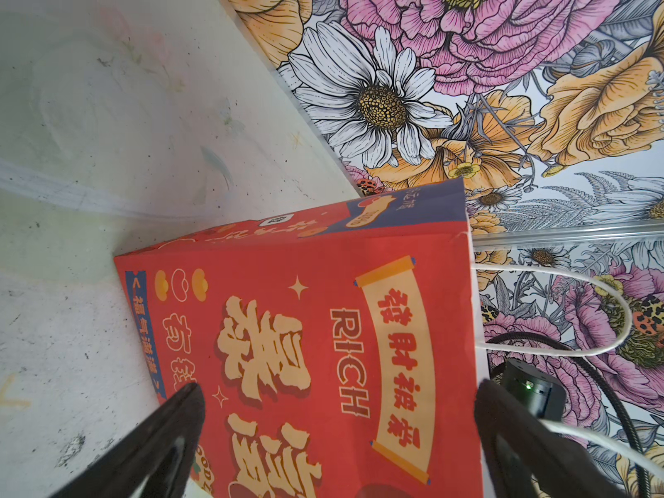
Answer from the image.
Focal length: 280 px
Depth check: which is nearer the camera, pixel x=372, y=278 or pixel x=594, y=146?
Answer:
pixel x=372, y=278
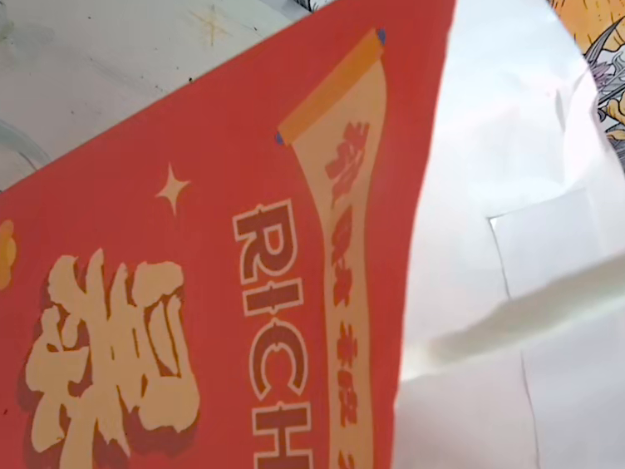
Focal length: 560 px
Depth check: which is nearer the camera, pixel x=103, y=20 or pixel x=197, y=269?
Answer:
pixel x=197, y=269
